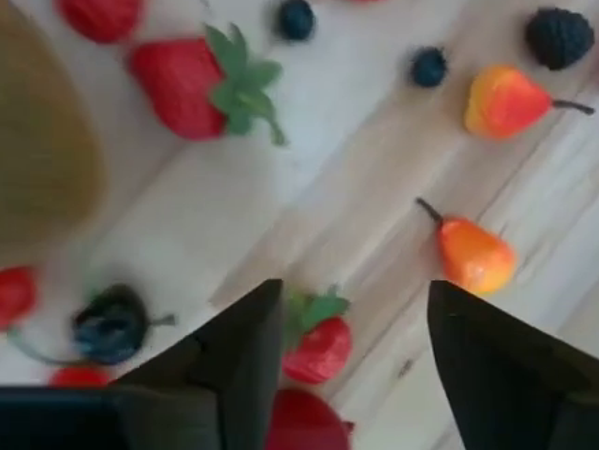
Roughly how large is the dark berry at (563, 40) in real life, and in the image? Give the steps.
Physical size ≈ 2.6 cm
Edges: (536, 13), (580, 58)
Size in pixels = √((580 − 536)² + (58 − 13)²) = 63 px
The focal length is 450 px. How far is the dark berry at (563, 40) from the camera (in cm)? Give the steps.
Distance = focal length × physical size ÷ size in pixels = 450 × 2.6 ÷ 63 = 18.6 cm
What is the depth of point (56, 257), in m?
0.146
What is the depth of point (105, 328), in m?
0.139
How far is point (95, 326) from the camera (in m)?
0.138
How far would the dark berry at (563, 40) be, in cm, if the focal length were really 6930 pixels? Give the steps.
Distance = focal length × physical size ÷ size in pixels = 6930 × 2.6 ÷ 63 = 286.0 cm
